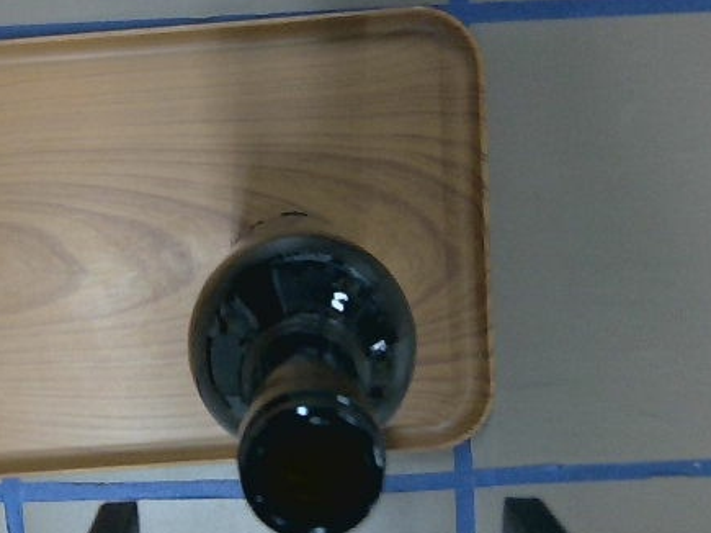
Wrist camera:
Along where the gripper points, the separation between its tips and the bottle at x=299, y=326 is 1.9 inches.
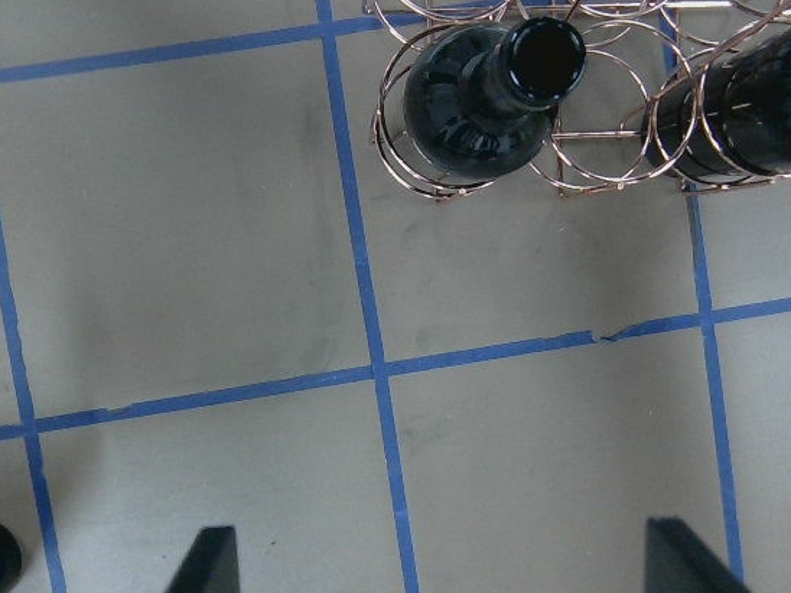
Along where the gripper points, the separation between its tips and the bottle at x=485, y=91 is 4.0 inches.
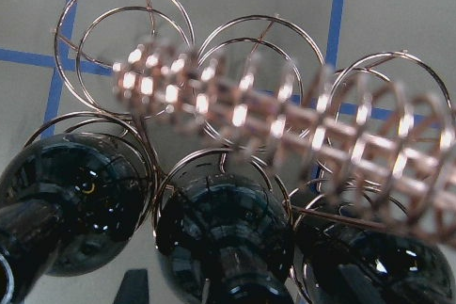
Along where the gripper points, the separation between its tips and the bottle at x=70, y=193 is 1.3 inches.
